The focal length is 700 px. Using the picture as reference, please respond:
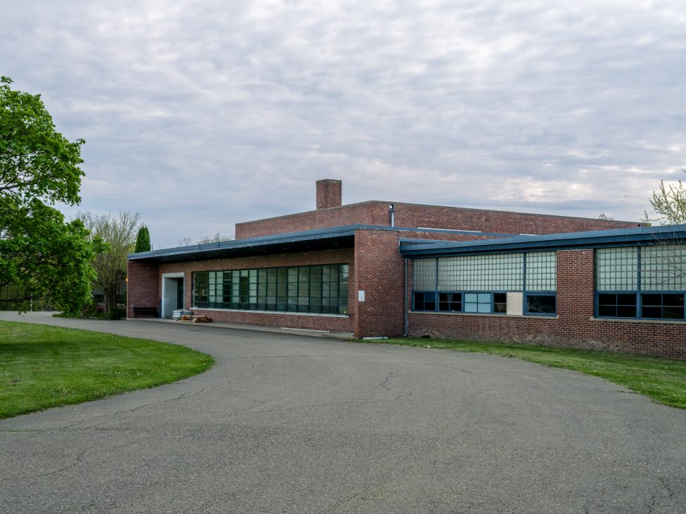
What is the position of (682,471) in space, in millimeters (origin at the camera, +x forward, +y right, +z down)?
(7308, 3513, 2221)

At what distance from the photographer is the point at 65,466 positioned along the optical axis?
7306 millimetres

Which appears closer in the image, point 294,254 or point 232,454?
point 232,454

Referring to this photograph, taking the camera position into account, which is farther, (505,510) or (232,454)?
(232,454)

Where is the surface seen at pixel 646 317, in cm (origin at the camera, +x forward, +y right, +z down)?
(2047, 880, 175)

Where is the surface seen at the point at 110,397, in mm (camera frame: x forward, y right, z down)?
(12189, -4040, 2450)

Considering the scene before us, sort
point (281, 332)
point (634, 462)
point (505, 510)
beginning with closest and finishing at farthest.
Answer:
1. point (505, 510)
2. point (634, 462)
3. point (281, 332)

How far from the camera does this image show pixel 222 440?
8552 millimetres

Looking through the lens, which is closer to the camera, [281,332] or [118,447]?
[118,447]

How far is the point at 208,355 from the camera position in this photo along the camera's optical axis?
1991cm

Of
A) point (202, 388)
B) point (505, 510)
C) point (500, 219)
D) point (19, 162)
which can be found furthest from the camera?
point (500, 219)

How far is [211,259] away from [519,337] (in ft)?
78.3

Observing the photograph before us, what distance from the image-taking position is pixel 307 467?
731cm

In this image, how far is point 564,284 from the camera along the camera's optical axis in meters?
22.7

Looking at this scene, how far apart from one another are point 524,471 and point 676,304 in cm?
1463

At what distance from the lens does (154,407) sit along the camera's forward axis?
11.0 m

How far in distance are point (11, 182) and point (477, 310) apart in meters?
16.2

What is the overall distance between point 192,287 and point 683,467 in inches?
1589

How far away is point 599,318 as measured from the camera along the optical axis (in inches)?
853

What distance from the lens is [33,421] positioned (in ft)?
32.8

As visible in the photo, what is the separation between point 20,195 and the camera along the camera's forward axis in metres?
20.3

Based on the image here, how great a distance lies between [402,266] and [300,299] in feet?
26.7

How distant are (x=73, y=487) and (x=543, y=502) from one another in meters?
4.29
